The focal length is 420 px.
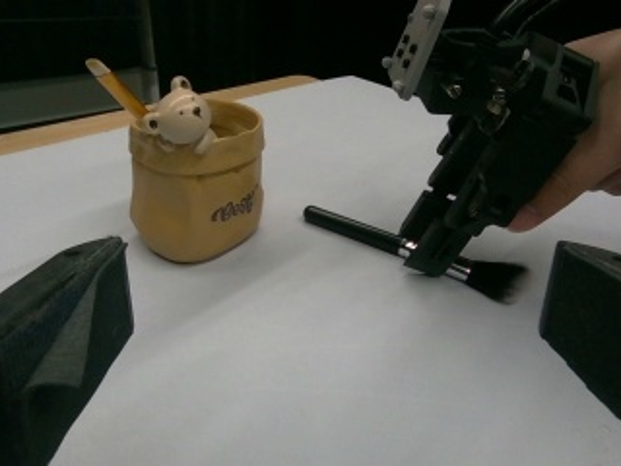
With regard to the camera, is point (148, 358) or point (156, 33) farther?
point (156, 33)

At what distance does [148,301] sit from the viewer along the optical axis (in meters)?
0.228

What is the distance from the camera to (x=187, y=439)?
168 millimetres

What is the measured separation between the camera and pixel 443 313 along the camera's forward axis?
0.807 feet

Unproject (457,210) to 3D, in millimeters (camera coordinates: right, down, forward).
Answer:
(82, -13, 241)

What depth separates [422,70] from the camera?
0.637ft

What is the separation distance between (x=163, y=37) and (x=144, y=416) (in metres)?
1.804

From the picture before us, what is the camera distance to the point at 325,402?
19.0 centimetres

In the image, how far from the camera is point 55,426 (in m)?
0.065

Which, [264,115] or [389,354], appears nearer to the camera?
[389,354]

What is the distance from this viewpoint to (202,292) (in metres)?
0.239

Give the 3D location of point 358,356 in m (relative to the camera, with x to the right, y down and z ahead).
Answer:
(0.024, 0.062, 0.214)

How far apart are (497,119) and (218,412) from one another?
0.621 feet

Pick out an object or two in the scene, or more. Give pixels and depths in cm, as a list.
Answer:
- small tan pot (195, 183): 22.8 cm
- slim makeup brush (410, 243): 28.0 cm
- yellow stick (115, 86): 18.3 cm

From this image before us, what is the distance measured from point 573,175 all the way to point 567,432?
12.3cm

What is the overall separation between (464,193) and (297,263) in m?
0.108

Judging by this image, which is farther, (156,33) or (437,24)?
(156,33)

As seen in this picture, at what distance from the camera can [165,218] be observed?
0.238 m
